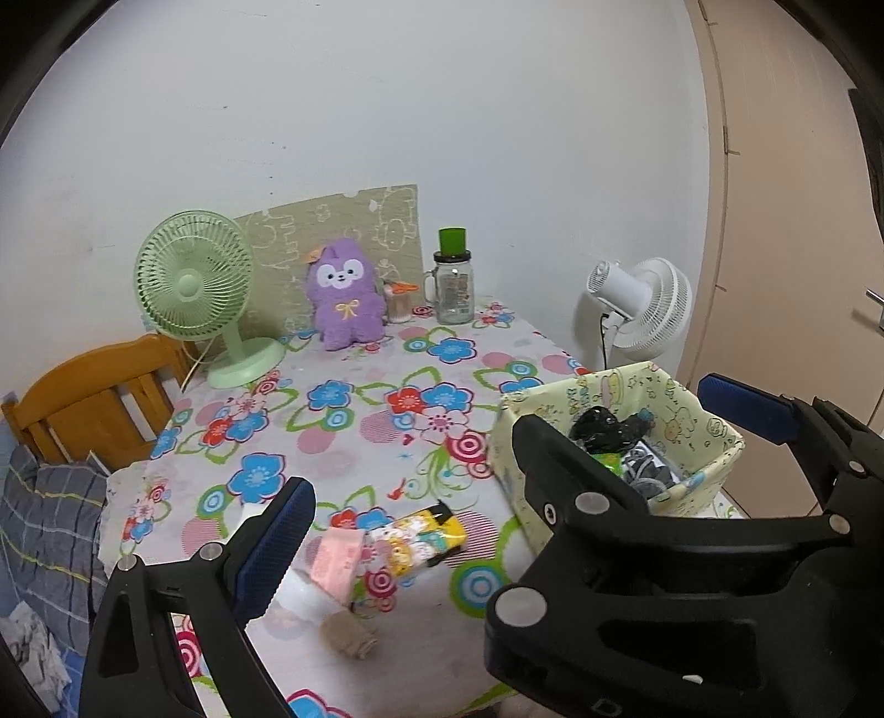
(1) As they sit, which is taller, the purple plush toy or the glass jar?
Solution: The purple plush toy.
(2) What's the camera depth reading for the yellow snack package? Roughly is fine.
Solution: ~26 centimetres.
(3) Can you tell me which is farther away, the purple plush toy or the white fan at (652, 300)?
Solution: The white fan.
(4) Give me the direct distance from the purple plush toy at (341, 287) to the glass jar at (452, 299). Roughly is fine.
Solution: ~21 centimetres.
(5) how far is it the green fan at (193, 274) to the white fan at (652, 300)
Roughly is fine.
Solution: ~94 centimetres.
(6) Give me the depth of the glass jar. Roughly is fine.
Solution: ~64 centimetres.
